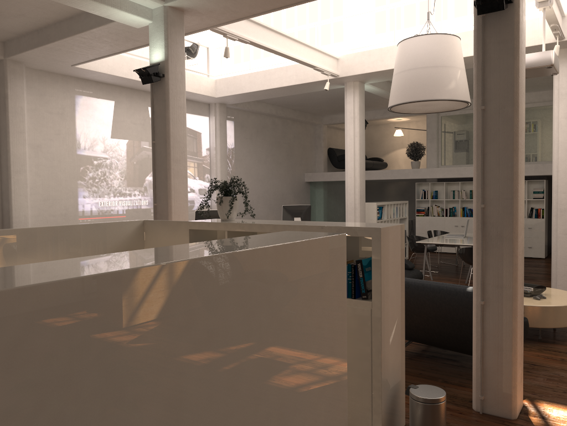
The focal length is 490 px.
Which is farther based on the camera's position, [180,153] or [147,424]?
[180,153]

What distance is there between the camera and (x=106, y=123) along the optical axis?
1232cm

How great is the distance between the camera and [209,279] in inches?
96.2

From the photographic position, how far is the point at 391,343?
4.38 m

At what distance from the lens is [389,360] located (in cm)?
434

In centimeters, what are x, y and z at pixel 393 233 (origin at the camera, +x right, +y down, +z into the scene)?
(99, 18, 438)

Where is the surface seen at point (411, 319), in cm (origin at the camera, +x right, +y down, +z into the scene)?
(159, 132, 609)

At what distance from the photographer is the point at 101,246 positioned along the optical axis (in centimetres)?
542

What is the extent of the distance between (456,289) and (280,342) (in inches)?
130

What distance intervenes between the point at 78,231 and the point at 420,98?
5.50 metres

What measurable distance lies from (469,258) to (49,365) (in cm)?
1014

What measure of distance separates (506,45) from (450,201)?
1338cm

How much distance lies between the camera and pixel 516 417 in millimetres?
4743

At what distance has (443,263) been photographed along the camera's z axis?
1495cm

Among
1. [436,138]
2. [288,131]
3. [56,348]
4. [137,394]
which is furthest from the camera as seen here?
[288,131]

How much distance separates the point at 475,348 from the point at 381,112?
1501 centimetres

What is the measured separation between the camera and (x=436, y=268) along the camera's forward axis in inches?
548

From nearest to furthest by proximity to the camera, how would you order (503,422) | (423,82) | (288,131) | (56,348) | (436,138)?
1. (56,348)
2. (503,422)
3. (423,82)
4. (436,138)
5. (288,131)

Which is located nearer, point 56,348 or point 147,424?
point 56,348

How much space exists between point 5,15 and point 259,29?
443 centimetres

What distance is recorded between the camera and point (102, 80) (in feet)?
39.3

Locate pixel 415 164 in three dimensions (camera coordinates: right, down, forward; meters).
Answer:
(5.05, -1.85, 18.78)

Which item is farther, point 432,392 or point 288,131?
point 288,131
